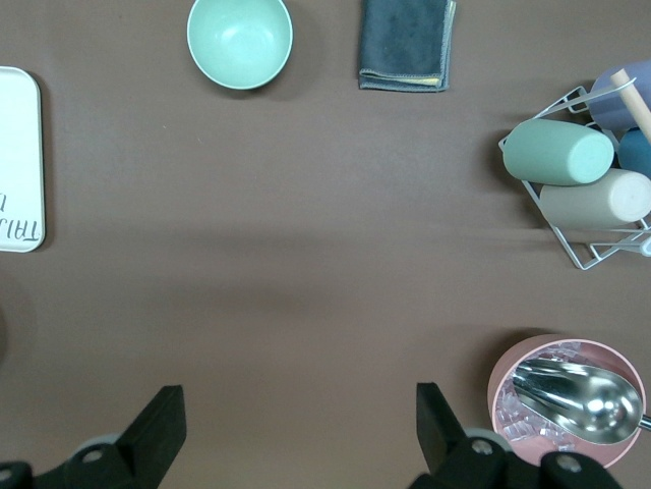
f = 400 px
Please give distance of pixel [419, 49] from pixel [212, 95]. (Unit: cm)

29.7 centimeters

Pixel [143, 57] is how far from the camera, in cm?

55.8 centimeters

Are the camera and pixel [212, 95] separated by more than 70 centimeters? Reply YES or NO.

NO

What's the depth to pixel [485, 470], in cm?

9.5 centimeters

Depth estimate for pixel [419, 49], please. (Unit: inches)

21.0 inches

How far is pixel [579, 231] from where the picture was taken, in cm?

56.7 centimeters

